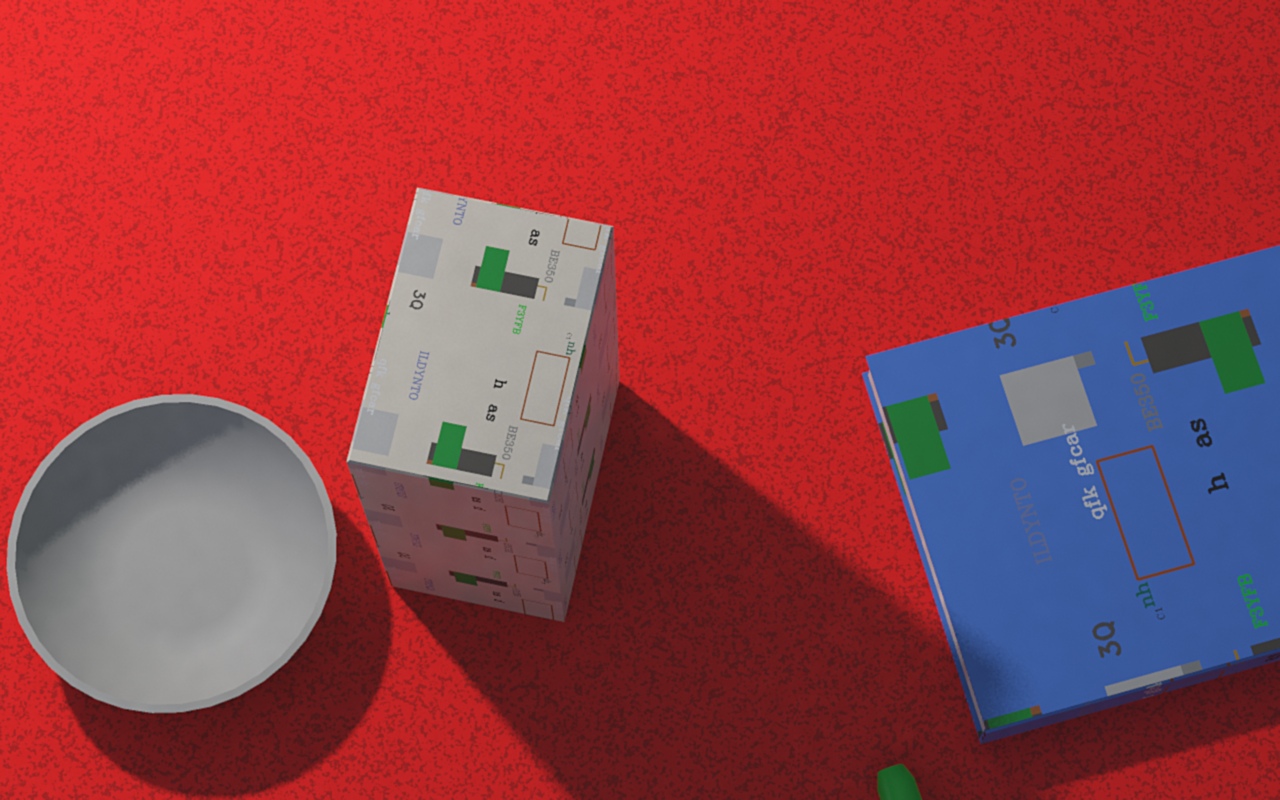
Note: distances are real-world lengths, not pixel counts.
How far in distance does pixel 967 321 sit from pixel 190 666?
322 mm

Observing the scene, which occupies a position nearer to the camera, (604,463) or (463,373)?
(463,373)

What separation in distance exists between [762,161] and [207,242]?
0.718 ft

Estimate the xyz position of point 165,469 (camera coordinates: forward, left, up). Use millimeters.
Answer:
(1062, 178, -26)

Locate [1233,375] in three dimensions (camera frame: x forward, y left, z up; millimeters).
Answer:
(1057, -222, 9)

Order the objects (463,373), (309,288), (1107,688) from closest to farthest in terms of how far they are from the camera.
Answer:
(463,373), (1107,688), (309,288)

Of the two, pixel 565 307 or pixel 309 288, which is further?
pixel 309 288

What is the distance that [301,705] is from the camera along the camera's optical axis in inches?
40.98

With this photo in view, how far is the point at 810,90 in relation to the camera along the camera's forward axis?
3.665 ft

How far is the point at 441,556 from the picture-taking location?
0.994 metres

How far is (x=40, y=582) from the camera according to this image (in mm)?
1038

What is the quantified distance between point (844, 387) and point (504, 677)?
171 millimetres

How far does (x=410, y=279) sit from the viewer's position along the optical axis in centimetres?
92.2

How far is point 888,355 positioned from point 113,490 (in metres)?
0.295

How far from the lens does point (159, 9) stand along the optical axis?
113.0 centimetres

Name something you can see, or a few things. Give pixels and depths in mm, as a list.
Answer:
- bowl [171,553]: 1055 mm

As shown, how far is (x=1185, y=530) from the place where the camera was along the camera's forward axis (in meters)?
1.038

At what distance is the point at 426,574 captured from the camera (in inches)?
40.35
